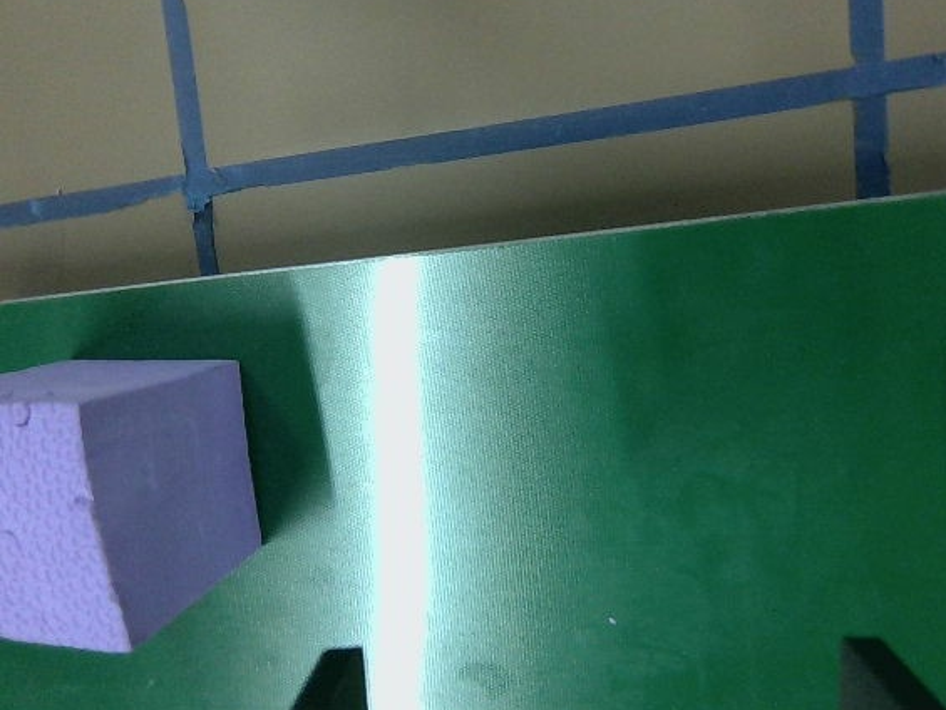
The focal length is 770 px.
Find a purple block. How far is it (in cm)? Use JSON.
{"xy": [116, 498], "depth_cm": 18.3}
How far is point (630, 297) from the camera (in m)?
0.193
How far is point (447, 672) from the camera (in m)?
0.220
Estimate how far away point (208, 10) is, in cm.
28.2
